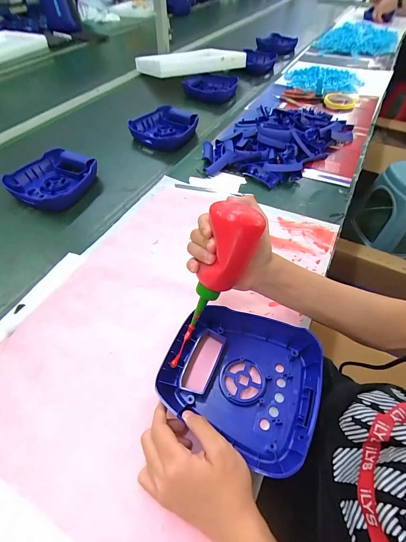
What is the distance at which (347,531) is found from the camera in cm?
34.7

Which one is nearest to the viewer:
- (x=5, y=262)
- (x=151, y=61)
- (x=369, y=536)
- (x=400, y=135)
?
(x=369, y=536)

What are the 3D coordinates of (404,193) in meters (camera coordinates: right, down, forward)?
(0.826, -0.316, 1.135)

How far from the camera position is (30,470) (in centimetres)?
29.4

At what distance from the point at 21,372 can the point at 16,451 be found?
0.10 m

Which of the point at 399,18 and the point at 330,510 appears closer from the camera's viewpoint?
the point at 330,510

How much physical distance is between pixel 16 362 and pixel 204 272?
0.947 feet

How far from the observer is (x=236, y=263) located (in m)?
0.30

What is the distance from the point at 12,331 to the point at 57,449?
18.7 centimetres

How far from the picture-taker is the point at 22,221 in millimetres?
583

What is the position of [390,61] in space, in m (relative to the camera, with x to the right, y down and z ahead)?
(0.795, -0.888, 1.177)

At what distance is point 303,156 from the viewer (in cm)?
65.2

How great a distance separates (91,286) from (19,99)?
5.448 feet

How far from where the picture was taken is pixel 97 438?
1.042 ft

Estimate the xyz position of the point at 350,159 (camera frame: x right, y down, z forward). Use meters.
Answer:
(0.369, -0.278, 0.692)

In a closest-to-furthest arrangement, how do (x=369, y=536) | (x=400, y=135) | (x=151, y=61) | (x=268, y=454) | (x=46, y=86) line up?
(x=268, y=454)
(x=369, y=536)
(x=151, y=61)
(x=46, y=86)
(x=400, y=135)

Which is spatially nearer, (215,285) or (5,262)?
(215,285)

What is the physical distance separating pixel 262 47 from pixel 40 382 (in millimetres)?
1309

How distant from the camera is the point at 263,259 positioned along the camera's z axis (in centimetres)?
32.3

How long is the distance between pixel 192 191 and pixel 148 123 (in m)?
0.35

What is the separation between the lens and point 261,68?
40.29 inches

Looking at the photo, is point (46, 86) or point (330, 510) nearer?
point (330, 510)

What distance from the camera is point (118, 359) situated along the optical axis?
0.37 m
